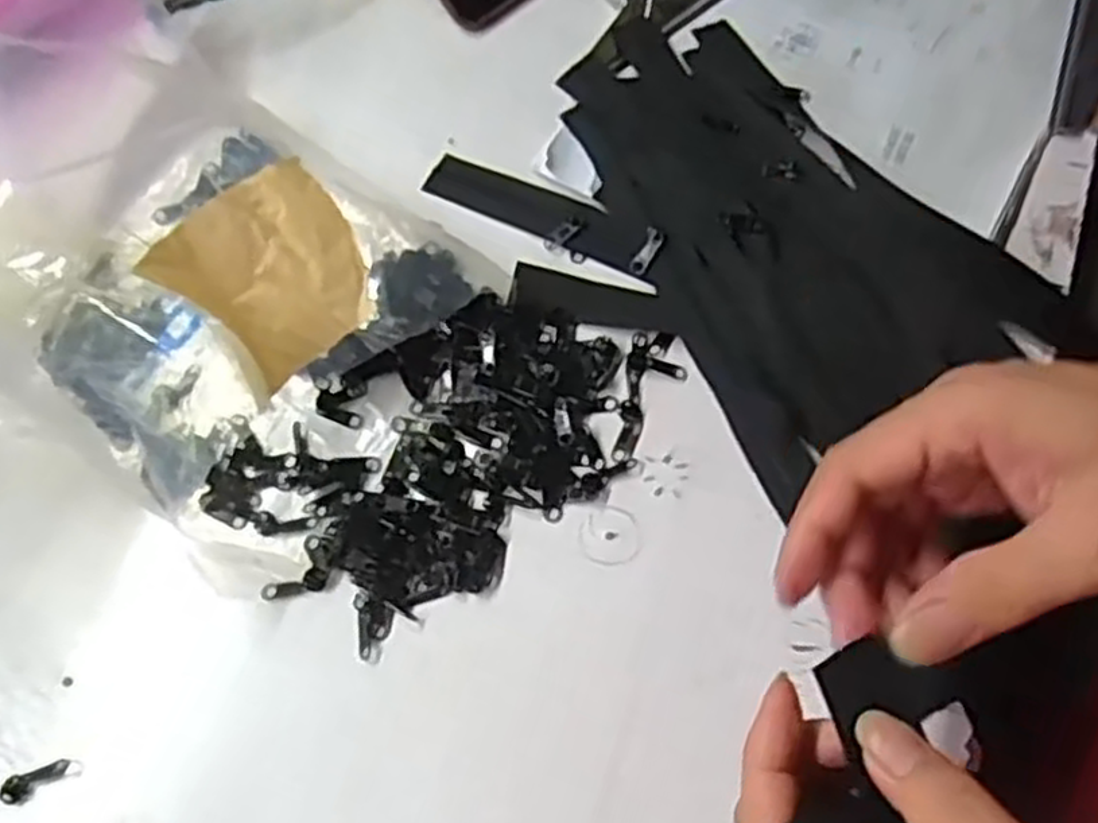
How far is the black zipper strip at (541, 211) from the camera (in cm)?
46.3
